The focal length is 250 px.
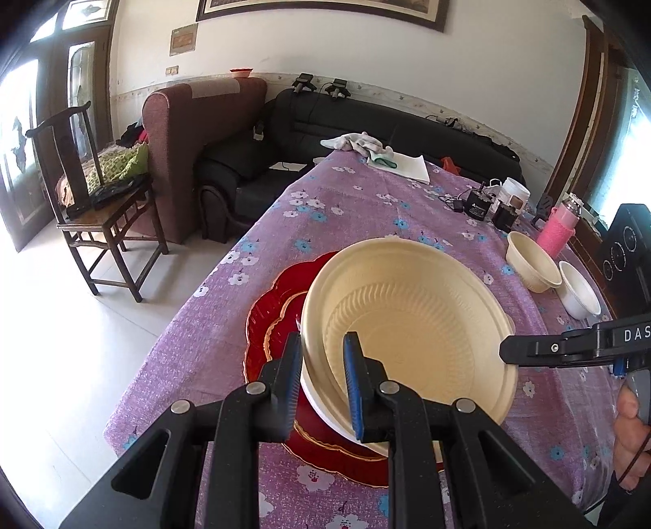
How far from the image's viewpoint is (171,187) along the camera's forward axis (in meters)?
1.056

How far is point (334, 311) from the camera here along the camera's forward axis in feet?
0.491

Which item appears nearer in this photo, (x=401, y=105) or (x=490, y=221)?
(x=490, y=221)

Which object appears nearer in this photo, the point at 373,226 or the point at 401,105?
the point at 373,226

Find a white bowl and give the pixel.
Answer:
[577, 291]

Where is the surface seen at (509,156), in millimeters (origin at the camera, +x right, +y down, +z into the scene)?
(1313, -833, 1270)

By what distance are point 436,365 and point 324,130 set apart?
5.186 feet

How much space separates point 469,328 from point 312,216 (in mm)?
257

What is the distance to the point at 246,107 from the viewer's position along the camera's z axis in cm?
131.7

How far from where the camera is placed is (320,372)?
0.357ft

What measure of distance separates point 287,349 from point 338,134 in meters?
1.584

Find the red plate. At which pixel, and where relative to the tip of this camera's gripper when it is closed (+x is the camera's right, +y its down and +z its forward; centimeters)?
(276, 301), offset (-3.8, -1.3, 6.9)

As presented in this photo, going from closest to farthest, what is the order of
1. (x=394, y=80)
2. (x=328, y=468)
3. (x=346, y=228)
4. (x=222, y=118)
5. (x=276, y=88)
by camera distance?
(x=328, y=468), (x=346, y=228), (x=222, y=118), (x=394, y=80), (x=276, y=88)

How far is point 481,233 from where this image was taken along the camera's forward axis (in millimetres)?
438

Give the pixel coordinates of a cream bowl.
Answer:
(531, 260)

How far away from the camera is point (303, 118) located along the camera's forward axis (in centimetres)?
138.0

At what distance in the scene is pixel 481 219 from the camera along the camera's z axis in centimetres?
49.5

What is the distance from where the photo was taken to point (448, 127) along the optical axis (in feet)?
4.286

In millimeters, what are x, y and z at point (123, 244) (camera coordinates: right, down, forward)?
(-1334, -198, 1256)

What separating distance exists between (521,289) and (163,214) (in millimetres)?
1528
